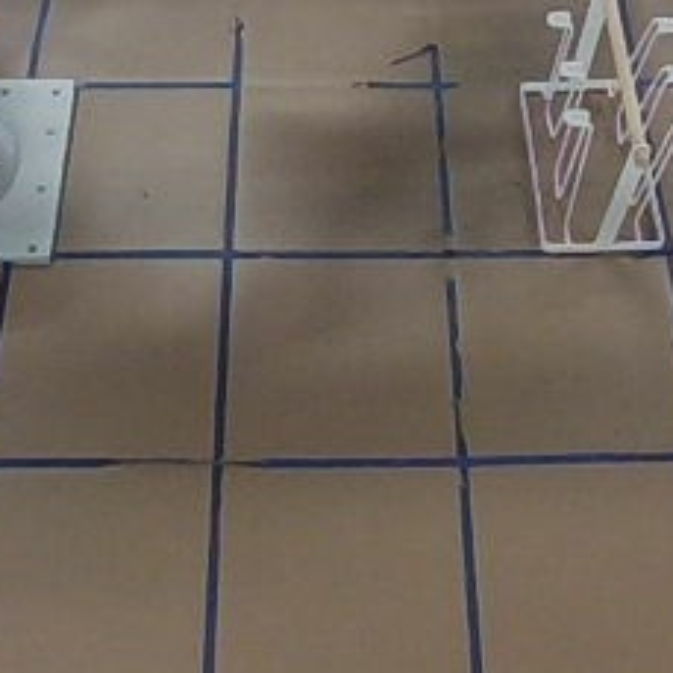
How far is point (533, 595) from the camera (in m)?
0.995
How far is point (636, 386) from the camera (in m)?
1.096
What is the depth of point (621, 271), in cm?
116.4
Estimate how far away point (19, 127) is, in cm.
122.1
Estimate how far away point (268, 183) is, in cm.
122.6
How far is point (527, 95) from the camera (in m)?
1.281
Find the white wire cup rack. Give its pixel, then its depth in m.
(592, 195), 1.202 m
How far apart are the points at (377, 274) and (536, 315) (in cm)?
17.4
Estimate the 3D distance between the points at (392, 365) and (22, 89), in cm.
56.0
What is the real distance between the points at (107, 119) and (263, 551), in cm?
55.3
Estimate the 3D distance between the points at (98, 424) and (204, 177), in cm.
31.5
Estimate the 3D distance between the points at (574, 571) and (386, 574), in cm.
17.4
